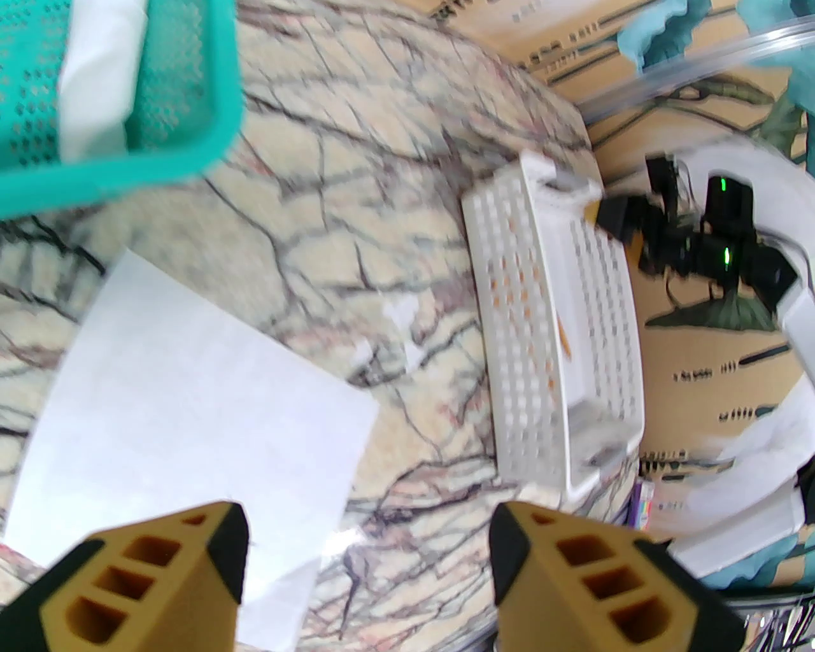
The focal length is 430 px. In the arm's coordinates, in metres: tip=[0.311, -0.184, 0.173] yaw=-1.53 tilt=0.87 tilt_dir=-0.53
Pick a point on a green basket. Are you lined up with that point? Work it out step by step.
Green basket: pixel (185, 118)
Spot straight below the gripper: (198, 446)
Error right in the image ≈ -0.039 m
Error up in the image ≈ 0.151 m
Image right, in the arm's axes = (cos(yaw), sin(yaw)) = (cos(-1.53), sin(-1.53)) = (0.041, -0.999)
Image up, in the arm's axes = (-sin(yaw), cos(yaw)) = (0.999, 0.041)
Move = error right * image right + error up * image up = -0.039 * (0.041, -0.999) + 0.151 * (0.999, 0.041) = (0.149, 0.045) m
New position = tip + move = (0.311, -0.184) + (0.149, 0.045) = (0.460, -0.139) m
Distance to move = sqrt(0.149^2 + 0.045^2) = 0.156 m
Lined up (within 0.02 m)? 0.156 >= 0.02, so no
